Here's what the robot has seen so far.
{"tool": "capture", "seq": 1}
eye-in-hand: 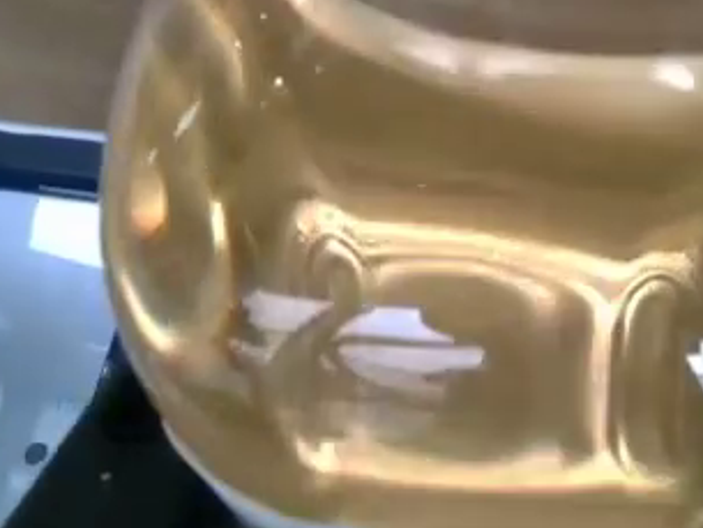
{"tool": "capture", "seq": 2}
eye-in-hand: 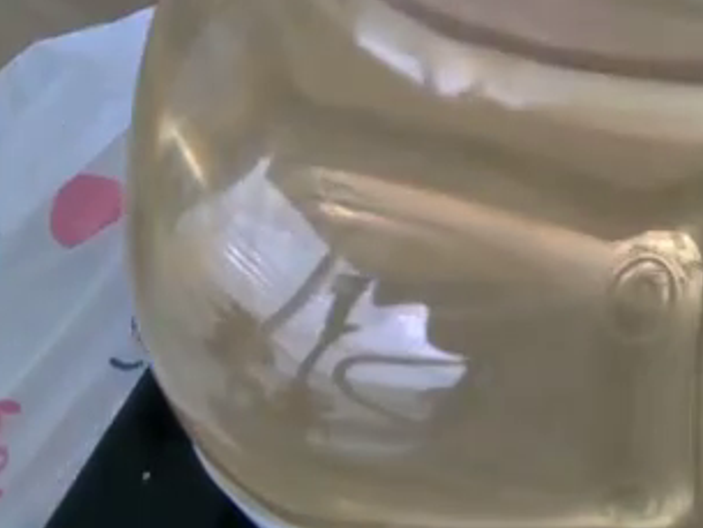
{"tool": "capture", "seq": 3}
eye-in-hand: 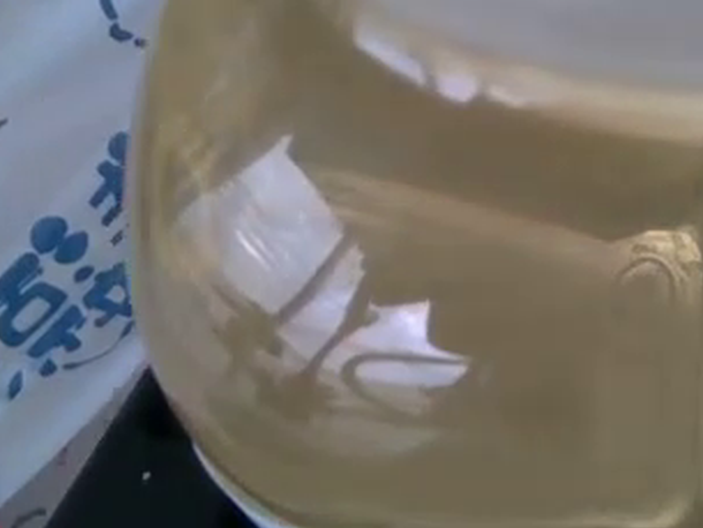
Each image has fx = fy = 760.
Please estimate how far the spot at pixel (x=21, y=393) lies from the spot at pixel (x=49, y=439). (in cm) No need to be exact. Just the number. 1
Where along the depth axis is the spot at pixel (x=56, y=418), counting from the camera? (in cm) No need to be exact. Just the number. 16
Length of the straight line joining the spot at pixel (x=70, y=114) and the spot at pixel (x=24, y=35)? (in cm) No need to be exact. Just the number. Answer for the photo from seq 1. 4
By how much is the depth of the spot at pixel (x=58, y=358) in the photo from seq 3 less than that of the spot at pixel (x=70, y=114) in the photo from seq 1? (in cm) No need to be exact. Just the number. 8
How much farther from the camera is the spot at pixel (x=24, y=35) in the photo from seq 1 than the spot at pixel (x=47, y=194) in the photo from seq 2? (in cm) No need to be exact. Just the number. 4
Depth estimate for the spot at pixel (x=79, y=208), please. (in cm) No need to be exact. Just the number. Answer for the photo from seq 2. 22
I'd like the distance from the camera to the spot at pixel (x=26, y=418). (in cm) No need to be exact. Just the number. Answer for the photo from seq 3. 16
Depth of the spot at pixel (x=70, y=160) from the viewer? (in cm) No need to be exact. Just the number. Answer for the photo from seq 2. 22
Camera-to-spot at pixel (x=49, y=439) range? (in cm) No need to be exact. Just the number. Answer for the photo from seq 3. 16
